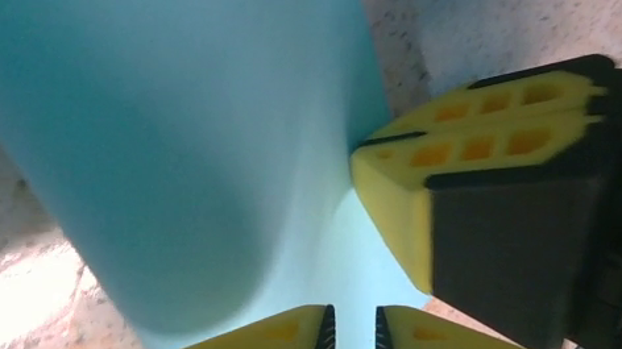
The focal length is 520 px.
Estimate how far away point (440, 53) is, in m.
0.160
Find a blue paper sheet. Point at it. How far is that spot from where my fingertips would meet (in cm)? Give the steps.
Where the fingertips would meet: pixel (354, 329), depth ≈ 9.3 cm
Blue paper sheet: pixel (144, 11), depth ≈ 10.1 cm
Ahead = object depth - fingertip depth = 10.1 - 9.3 = 0.8 cm
Right of the fingertips ≈ -4.1 cm
Down from the fingertips ≈ -6.0 cm
Straight-line distance = sqrt(ahead^2 + right^2 + down^2) = sqrt(0.8^2 + (-4.1)^2 + (-6.0)^2) = 7.3 cm
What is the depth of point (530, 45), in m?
0.190
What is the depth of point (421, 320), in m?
0.081
